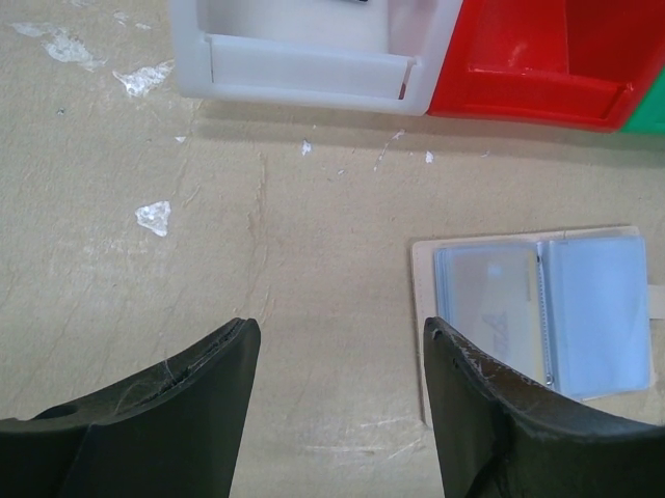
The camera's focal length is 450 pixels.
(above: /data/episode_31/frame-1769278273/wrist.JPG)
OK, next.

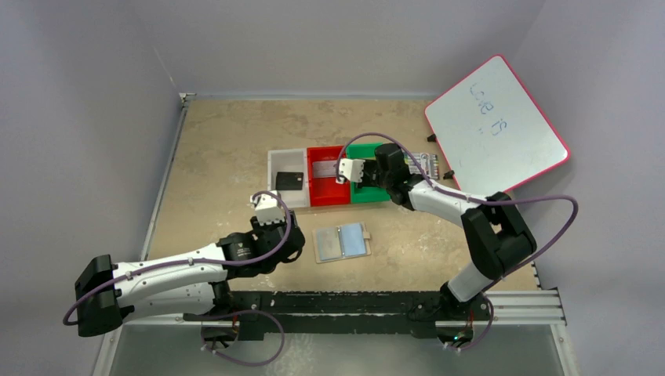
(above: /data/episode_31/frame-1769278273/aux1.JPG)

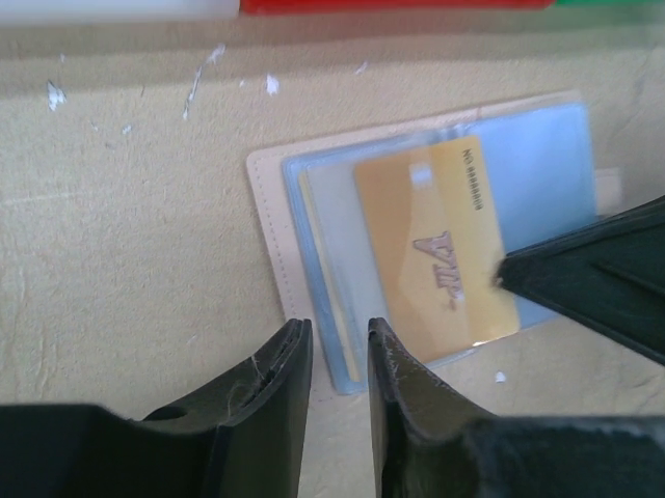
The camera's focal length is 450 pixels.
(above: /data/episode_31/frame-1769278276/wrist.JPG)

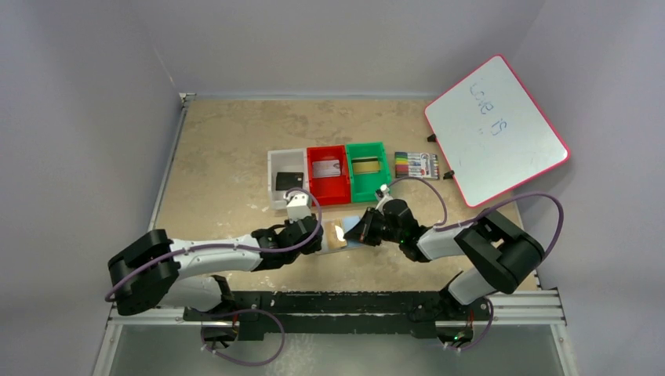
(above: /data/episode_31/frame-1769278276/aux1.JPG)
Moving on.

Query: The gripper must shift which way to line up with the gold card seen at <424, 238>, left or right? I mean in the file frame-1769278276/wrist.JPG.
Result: Right.
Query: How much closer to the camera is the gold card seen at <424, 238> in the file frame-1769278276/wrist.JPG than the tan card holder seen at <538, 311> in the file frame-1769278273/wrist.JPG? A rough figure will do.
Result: 0.08m.
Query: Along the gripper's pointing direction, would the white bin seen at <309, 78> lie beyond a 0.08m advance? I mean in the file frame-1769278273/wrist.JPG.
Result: Yes.
